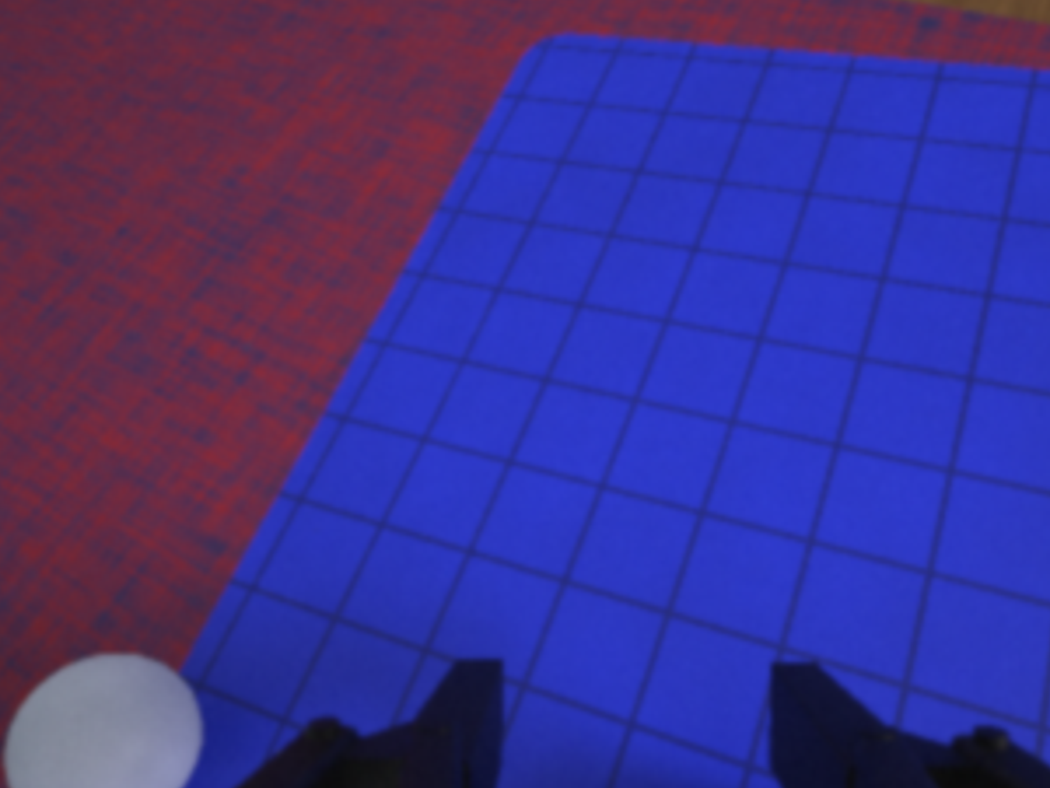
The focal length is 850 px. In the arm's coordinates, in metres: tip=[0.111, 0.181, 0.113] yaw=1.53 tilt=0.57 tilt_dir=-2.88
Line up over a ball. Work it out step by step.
Ball: at (103, 744)
Where the gripper would land: (661, 750)
Offset right in the image ≈ -0.115 m
Offset up in the image ≈ -0.002 m
Image right, in the arm's axes = (cos(yaw), sin(yaw)) = (cos(1.53), sin(1.53)) = (0.041, 0.999)
Image up, in the arm's axes = (-sin(yaw), cos(yaw)) = (-0.999, 0.041)
Move = offset right × image right + offset up × image up = -0.115 × (0.041, 0.999) + (-0.002) × (-0.999, 0.041) = (-0.003, -0.115) m
New position = tip + move = (0.111, 0.181) + (-0.003, -0.115) = (0.108, 0.066) m
Length of the move = √((-0.003)² + (-0.115)²) = 0.115 m
Lined up to begin with (within 0.02 m)? 0.115 ≥ 0.02, so no
